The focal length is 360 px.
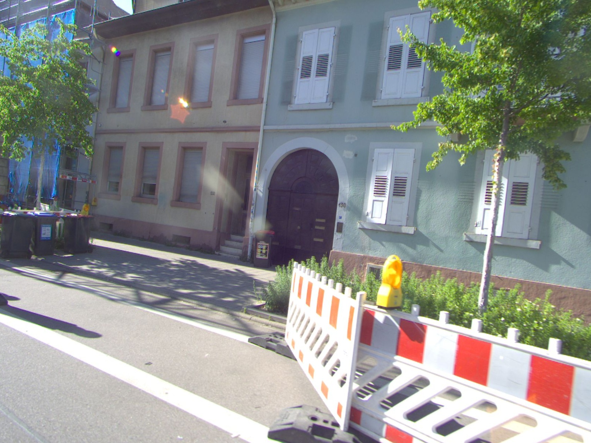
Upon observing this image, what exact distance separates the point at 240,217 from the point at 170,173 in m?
3.14

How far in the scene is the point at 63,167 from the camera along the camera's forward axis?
17464 mm

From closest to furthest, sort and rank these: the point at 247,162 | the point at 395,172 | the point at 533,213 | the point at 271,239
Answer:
the point at 533,213 < the point at 395,172 < the point at 271,239 < the point at 247,162

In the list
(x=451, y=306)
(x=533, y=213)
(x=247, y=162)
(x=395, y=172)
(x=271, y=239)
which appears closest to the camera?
(x=451, y=306)

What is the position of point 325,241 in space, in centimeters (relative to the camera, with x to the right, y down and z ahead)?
(88, 56, 1083)

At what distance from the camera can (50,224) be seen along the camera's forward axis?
950 centimetres

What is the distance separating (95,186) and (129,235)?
3076 millimetres

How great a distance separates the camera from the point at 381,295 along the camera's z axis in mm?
5724

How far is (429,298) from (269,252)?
5.96 metres

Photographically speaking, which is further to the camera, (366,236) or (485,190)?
(366,236)

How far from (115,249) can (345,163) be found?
7705 mm

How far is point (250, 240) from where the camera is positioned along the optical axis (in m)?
11.7

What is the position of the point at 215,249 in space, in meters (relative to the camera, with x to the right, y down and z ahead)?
(-2.77, 0.94, 12.63)

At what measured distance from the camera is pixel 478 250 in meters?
8.71

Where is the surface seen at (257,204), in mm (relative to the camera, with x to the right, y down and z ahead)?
(-1232, -530, 11881)

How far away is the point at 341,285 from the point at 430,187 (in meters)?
4.43

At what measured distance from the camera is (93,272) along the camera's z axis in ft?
27.3

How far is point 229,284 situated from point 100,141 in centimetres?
1153

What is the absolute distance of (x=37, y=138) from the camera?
10061mm

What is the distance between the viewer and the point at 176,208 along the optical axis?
13.6m

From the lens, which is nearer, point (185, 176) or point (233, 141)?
point (233, 141)

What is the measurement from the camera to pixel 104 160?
52.2 ft
